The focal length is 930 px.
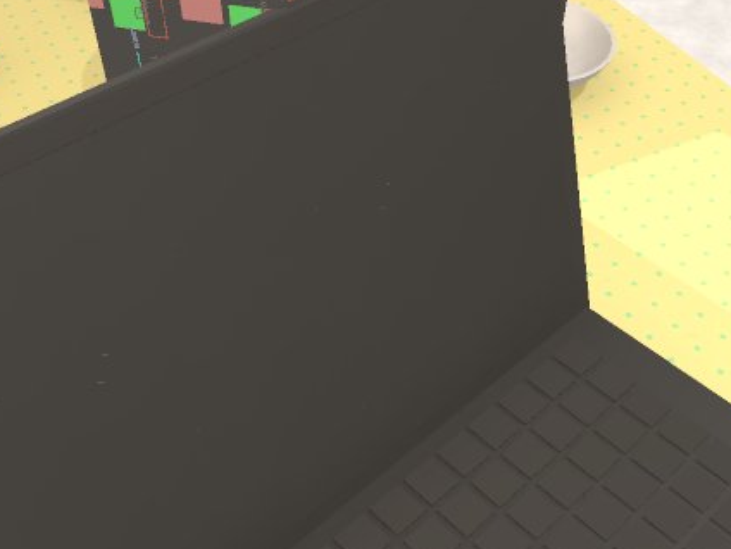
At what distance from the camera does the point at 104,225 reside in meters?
0.263

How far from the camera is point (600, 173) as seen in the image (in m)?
0.530

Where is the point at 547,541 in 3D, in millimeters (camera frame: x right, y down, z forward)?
(70, 102, 354)

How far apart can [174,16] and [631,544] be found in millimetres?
302

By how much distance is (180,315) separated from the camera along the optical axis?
0.289 metres

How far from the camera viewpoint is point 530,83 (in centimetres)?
36.6

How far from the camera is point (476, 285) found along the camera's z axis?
0.380 m

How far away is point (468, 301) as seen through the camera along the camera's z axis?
0.380 metres

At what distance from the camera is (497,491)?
369 mm

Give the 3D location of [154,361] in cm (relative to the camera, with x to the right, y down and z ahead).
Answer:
(-6.5, 2.7, 28.7)

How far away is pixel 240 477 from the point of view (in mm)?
325

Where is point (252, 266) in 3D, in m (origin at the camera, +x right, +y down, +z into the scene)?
(-0.037, -0.002, 0.302)

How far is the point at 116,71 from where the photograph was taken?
46.0cm

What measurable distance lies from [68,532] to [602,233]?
31.9cm
